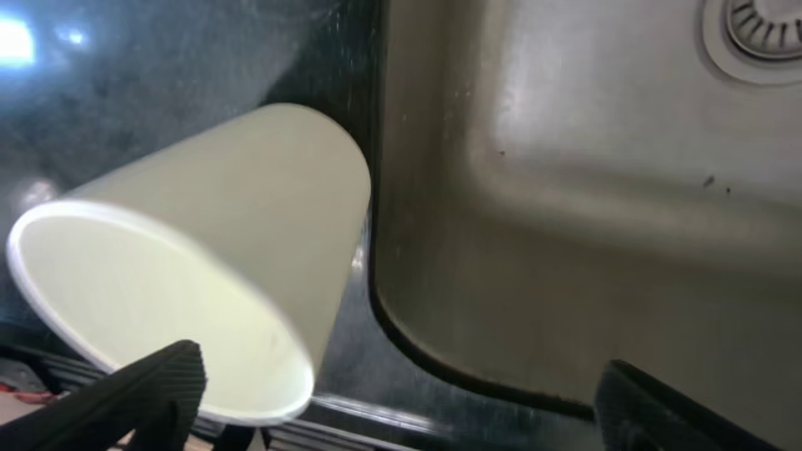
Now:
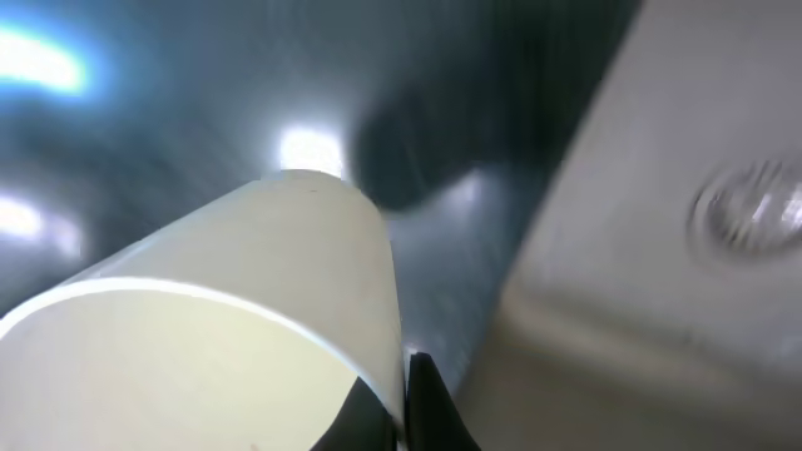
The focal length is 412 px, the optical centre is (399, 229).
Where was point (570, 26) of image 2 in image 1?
out of view
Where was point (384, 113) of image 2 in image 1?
out of view
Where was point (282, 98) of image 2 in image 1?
out of view
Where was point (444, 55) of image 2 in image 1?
out of view
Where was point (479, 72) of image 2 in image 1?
out of view
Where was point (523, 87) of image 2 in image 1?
out of view
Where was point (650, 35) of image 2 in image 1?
out of view
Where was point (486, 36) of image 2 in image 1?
out of view
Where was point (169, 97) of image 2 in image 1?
out of view
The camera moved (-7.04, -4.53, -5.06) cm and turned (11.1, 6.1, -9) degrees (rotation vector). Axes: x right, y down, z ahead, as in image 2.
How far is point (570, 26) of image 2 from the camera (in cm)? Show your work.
In image 1: out of view, so can't triangulate
Depth ≈ 15.0 cm
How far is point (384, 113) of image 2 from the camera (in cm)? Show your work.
In image 1: out of view, so can't triangulate
Depth ≈ 17.7 cm
